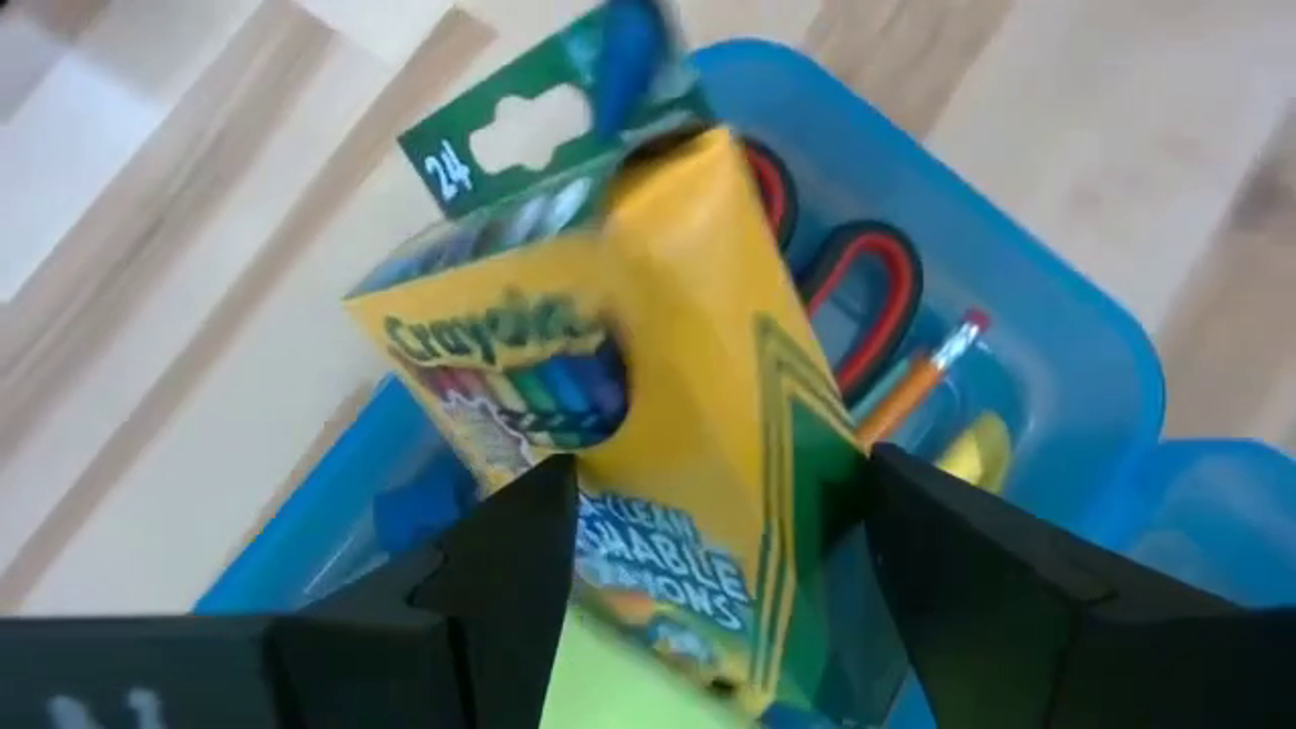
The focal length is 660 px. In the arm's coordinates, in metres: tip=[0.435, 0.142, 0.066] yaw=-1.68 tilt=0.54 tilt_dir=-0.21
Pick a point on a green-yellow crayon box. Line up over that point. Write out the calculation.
Green-yellow crayon box: pixel (606, 406)
Spot straight below the gripper: (715, 484)
Error right in the picture ≈ -0.018 m
Error up in the picture ≈ 0.011 m
Picture right, in the arm's axes = (cos(yaw), sin(yaw)) = (cos(-1.68), sin(-1.68)) = (-0.109, -0.994)
Picture up, in the arm's axes = (-sin(yaw), cos(yaw)) = (0.994, -0.109)
Move = error right * picture right + error up * picture up = -0.018 * (-0.109, -0.994) + 0.011 * (0.994, -0.109) = (0.013, 0.017) m
New position = tip + move = (0.435, 0.142) + (0.013, 0.017) = (0.448, 0.159) m
Distance to move = sqrt(0.013^2 + 0.017^2) = 0.021 m
Lined up to begin with (within 0.02 m)? 0.021 >= 0.02, so no
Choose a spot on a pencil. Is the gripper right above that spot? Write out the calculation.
Pencil: pixel (936, 363)
Spot straight below the gripper: (715, 484)
Error right in the picture ≈ 0.067 m
Error up in the picture ≈ 0.032 m
Picture right, in the arm's axes = (cos(yaw), sin(yaw)) = (cos(-1.68), sin(-1.68)) = (-0.109, -0.994)
Picture up, in the arm's axes = (-sin(yaw), cos(yaw)) = (0.994, -0.109)
Move = error right * picture right + error up * picture up = 0.067 * (-0.109, -0.994) + 0.032 * (0.994, -0.109) = (0.025, -0.070) m
New position = tip + move = (0.435, 0.142) + (0.025, -0.070) = (0.460, 0.072) m
Distance to move = sqrt(0.025^2 + (-0.070)^2) = 0.074 m
Lined up (within 0.02 m)? 0.074 >= 0.02, so no
